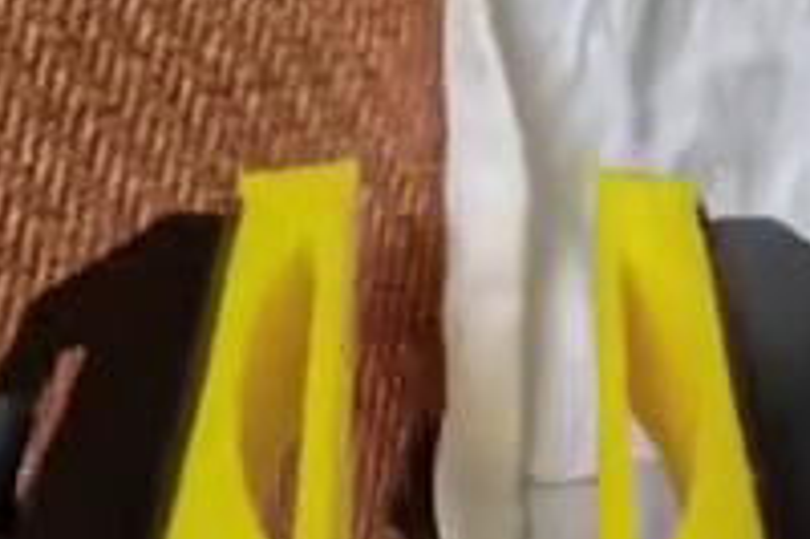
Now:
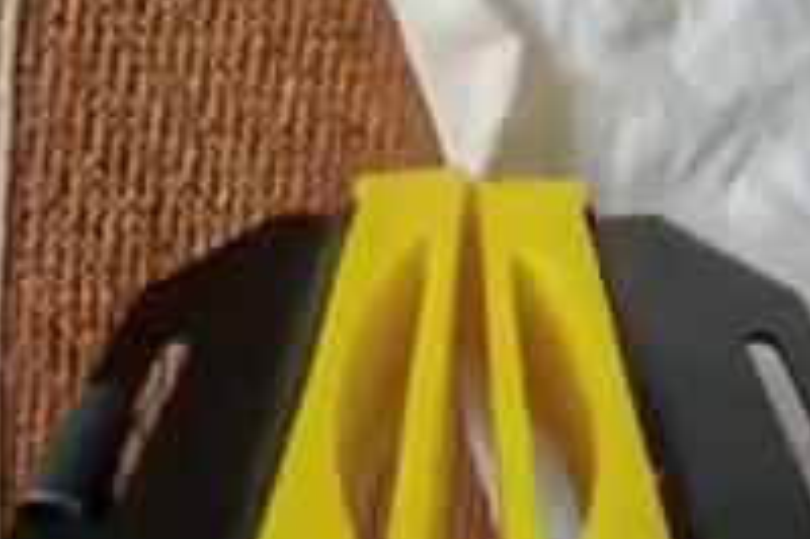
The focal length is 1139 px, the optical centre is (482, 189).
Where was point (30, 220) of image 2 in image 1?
out of view
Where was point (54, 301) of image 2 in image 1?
out of view
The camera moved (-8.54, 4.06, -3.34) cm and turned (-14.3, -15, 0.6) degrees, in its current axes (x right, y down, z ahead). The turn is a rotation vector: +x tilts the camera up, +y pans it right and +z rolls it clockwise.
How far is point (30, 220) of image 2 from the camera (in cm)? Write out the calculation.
Match in image 1: out of view, so can't triangulate
Depth ~ 25.4 cm
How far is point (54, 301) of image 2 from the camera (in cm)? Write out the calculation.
Match in image 1: out of view, so can't triangulate
Depth ~ 25.8 cm
